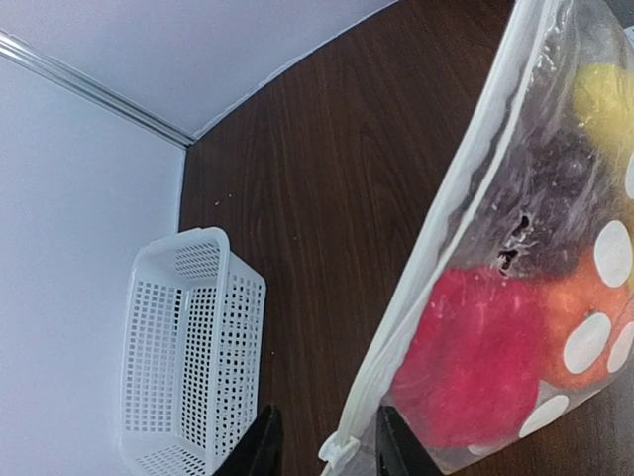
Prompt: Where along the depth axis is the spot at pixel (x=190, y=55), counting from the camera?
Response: It's roughly 55.4 centimeters from the lens.

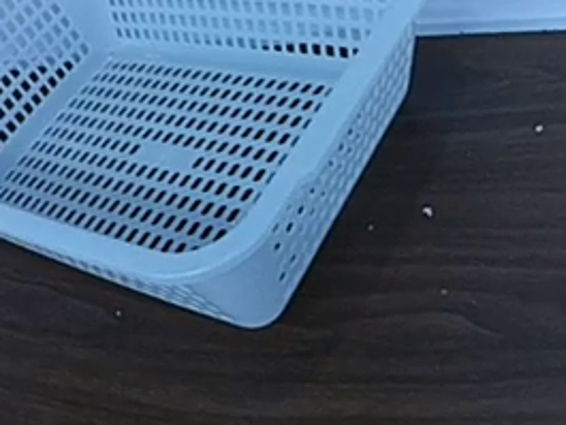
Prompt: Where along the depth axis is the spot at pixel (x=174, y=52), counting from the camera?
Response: It's roughly 55.0 centimeters from the lens.

